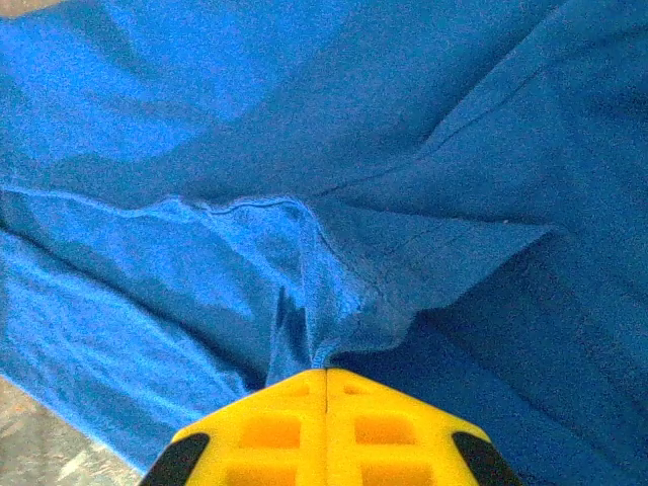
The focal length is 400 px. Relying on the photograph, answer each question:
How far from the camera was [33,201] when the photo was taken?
24.9 cm

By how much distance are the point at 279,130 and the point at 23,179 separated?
0.19m

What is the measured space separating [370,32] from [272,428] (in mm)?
121

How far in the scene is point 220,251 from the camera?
0.18m

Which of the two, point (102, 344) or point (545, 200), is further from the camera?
point (102, 344)

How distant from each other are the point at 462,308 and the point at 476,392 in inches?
1.04

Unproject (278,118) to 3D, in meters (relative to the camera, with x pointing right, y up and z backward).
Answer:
(-0.019, 0.046, -0.152)

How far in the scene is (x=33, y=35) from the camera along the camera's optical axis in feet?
0.70

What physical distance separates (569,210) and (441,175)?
37 mm

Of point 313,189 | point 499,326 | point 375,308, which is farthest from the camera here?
point 313,189

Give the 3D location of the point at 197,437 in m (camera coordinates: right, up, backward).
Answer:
(-0.021, -0.032, -0.062)

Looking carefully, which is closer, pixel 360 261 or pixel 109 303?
pixel 360 261

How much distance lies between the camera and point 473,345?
127mm

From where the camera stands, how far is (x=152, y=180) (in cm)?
19.0

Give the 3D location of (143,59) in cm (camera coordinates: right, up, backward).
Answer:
(-8.6, 8.4, -18.2)

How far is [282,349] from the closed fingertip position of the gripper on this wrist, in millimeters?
60

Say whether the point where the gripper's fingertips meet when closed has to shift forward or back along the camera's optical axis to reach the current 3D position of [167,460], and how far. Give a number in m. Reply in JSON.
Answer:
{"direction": "back", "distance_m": 0.036}

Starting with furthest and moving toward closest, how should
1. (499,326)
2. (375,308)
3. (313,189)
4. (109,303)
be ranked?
(109,303)
(313,189)
(499,326)
(375,308)

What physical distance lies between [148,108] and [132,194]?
0.04 meters

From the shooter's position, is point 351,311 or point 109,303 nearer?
point 351,311

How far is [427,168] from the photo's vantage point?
0.12m

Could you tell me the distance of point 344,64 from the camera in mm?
136

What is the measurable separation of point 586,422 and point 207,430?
4.46 inches

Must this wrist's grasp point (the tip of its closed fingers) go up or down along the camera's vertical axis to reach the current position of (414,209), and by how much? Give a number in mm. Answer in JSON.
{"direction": "up", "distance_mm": 45}

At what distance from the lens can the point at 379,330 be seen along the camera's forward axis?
0.337 feet

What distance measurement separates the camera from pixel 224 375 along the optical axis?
179 millimetres

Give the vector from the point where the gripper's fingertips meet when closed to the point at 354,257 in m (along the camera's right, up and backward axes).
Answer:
(0.007, 0.030, -0.022)
